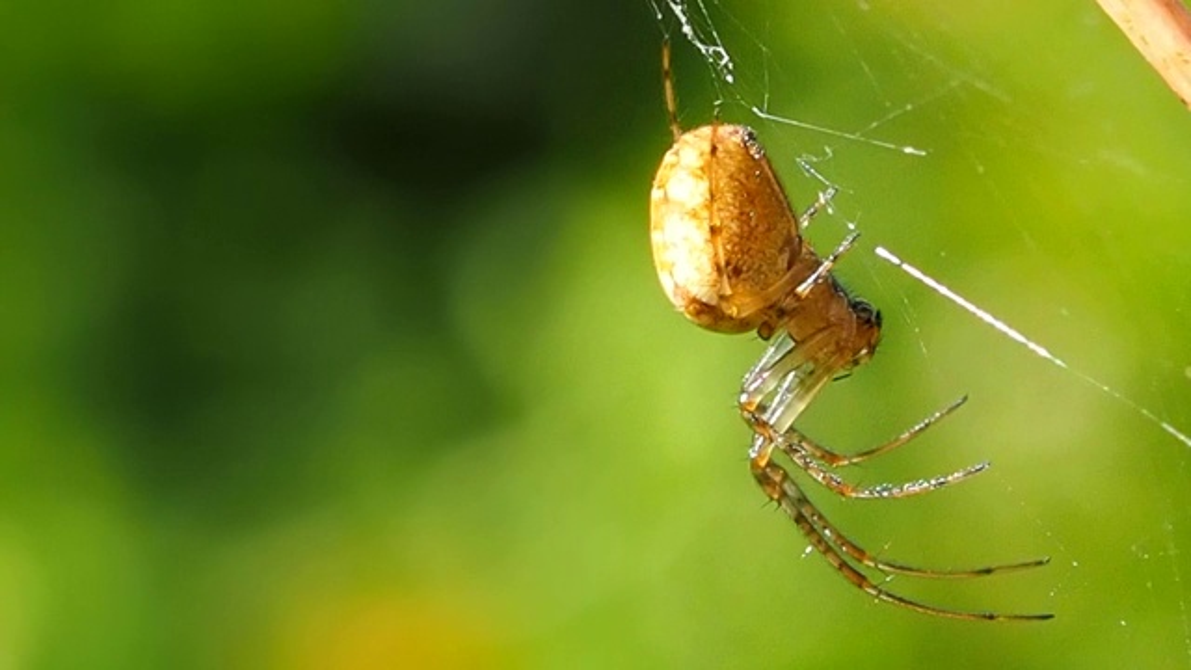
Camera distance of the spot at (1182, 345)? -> 64 mm
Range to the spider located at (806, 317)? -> 57 mm
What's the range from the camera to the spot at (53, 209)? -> 74 mm
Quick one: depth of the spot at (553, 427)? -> 72 mm
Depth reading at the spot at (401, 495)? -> 72 mm
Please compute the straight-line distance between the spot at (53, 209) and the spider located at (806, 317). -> 28 mm
